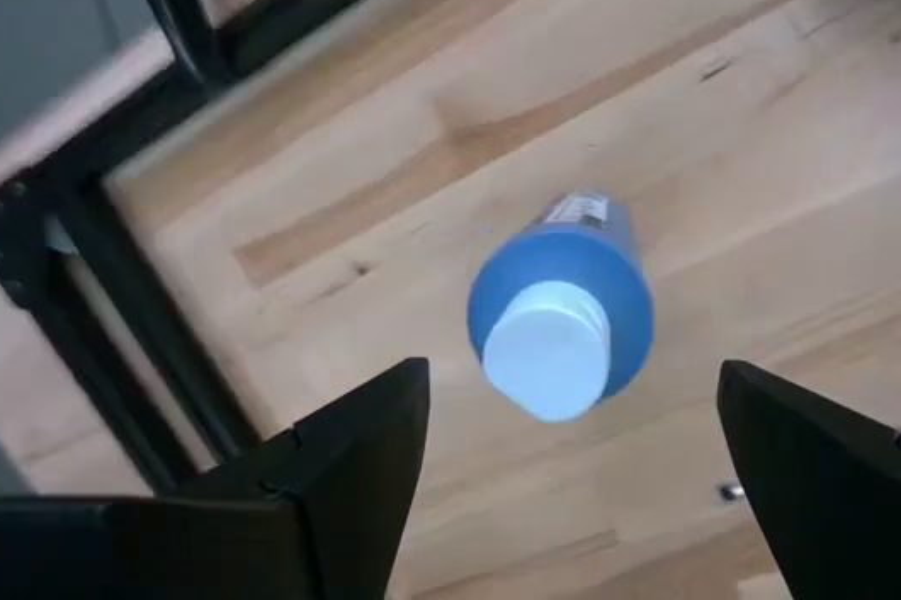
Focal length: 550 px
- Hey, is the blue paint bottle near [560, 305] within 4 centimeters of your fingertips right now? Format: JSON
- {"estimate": true}
